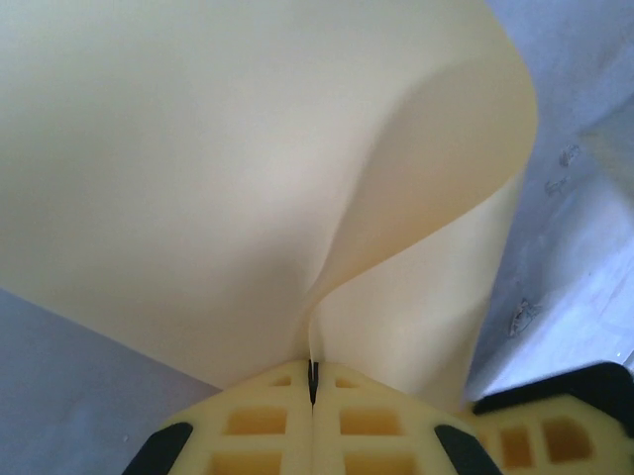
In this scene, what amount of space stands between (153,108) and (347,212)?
4.4 cm

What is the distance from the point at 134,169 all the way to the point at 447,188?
7.3 centimetres

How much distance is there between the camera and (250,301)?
0.082m

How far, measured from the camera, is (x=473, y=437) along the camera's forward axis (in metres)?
0.060

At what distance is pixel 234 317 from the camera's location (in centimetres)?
8.1

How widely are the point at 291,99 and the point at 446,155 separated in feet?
0.144

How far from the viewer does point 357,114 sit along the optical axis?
0.268 ft

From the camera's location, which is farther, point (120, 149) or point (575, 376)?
point (575, 376)

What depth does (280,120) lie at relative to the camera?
74mm

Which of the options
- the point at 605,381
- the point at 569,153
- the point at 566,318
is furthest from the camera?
the point at 566,318

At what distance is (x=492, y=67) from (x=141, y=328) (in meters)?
0.101

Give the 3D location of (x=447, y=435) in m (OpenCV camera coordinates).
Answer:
(0.021, 0.031, 0.061)

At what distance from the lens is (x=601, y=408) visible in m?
0.086

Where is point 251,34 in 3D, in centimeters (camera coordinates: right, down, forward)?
(-1.0, -3.6, 6.7)

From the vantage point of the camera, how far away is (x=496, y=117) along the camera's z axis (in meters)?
0.102

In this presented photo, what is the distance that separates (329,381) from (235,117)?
5.5 centimetres

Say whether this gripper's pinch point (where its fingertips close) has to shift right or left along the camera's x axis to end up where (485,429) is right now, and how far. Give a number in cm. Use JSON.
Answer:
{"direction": "right", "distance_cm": 4.5}

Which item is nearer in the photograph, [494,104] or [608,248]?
[494,104]

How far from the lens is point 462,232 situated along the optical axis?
107 mm

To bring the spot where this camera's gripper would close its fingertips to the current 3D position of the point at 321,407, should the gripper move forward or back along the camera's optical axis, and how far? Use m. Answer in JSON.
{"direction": "back", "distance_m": 0.025}

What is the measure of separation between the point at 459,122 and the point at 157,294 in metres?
0.080

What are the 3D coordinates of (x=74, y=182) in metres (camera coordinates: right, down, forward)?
(-0.037, -0.009, 0.060)

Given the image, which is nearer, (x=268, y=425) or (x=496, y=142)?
(x=268, y=425)

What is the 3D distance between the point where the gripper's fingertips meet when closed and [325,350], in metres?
0.008

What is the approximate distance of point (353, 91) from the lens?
0.079m

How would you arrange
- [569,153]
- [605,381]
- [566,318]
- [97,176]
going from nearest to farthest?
[97,176] → [605,381] → [569,153] → [566,318]

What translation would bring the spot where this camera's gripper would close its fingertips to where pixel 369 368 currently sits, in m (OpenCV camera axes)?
(0.015, 0.000, 0.011)
